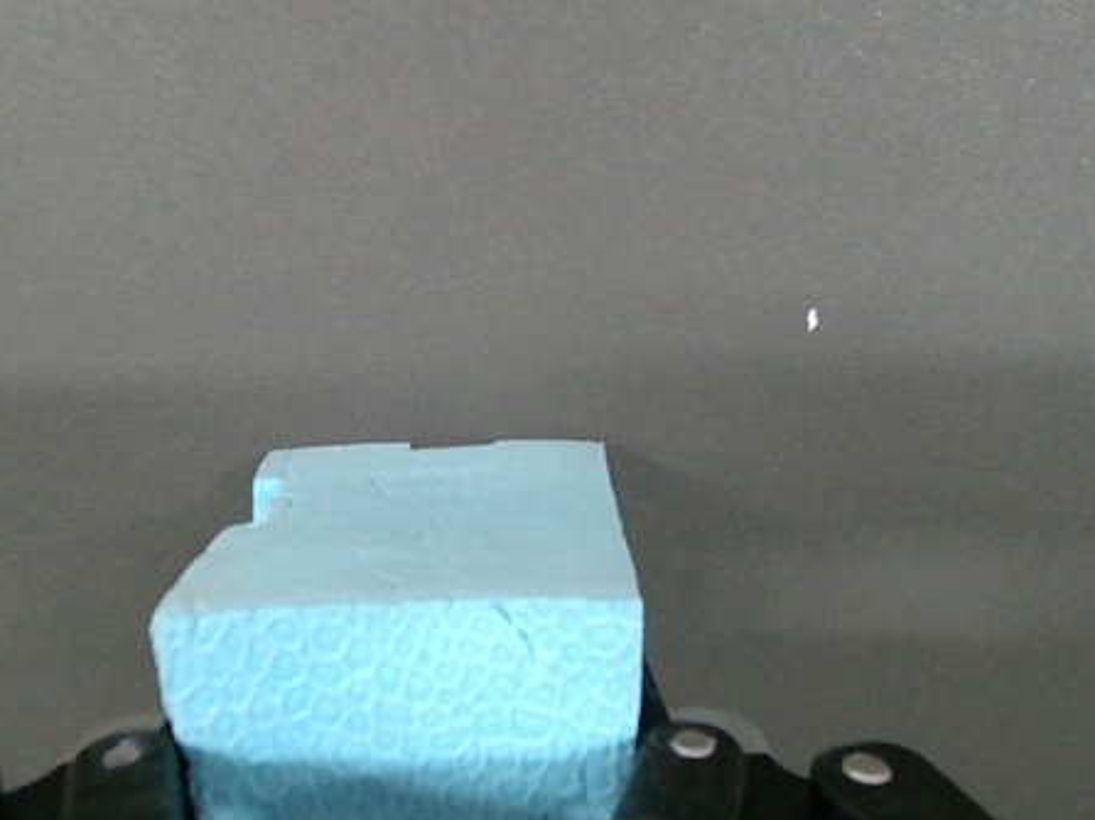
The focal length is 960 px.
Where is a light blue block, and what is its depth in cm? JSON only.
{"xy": [398, 659], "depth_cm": 10.7}
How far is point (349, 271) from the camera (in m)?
0.163
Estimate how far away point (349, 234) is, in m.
0.162
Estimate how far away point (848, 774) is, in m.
0.108
